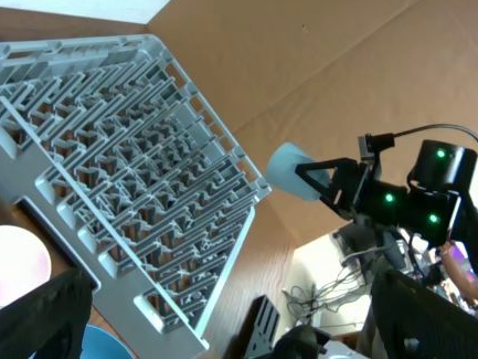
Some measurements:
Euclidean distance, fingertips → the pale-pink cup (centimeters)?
33.3 centimetres.
